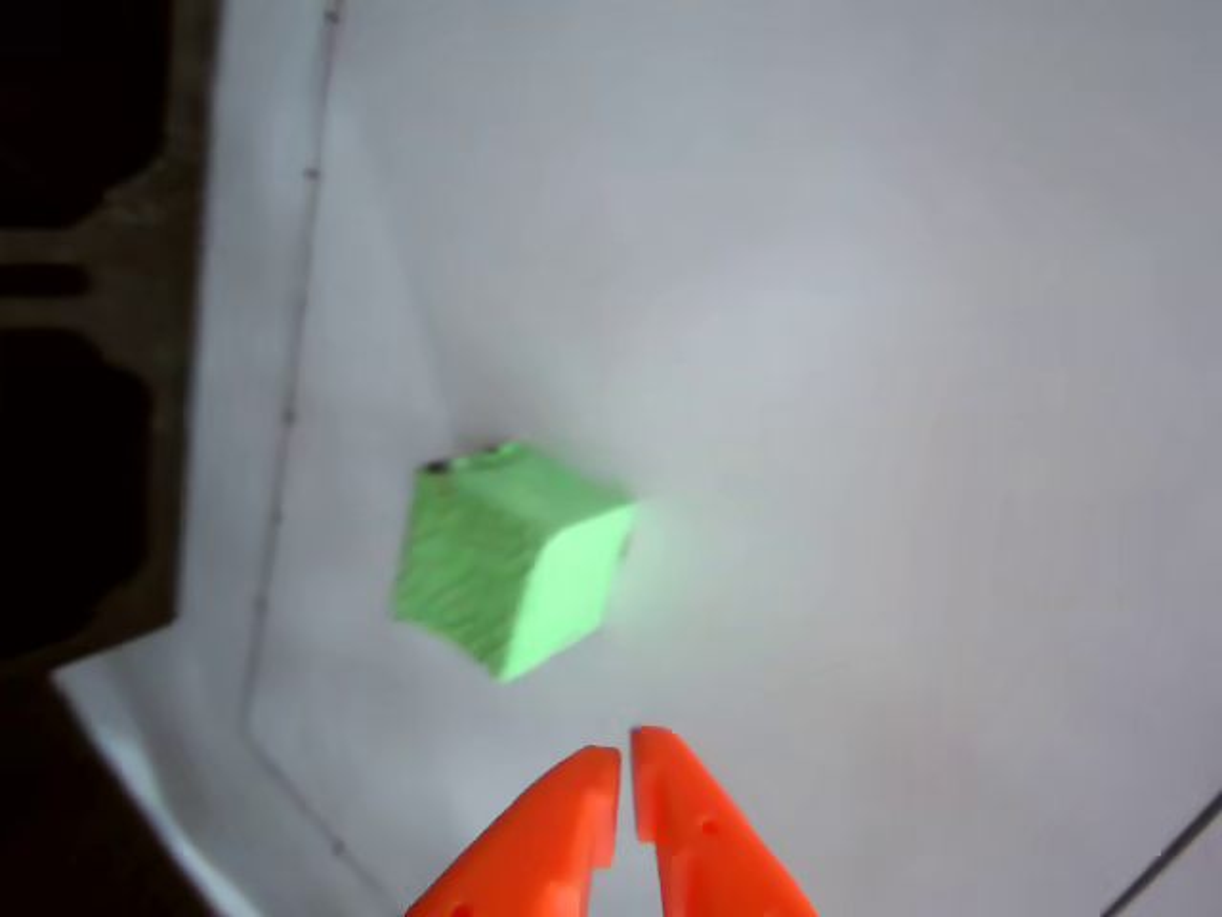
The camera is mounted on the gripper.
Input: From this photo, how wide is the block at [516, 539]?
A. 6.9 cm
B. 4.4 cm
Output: B.
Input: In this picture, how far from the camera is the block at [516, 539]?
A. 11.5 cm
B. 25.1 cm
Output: A.
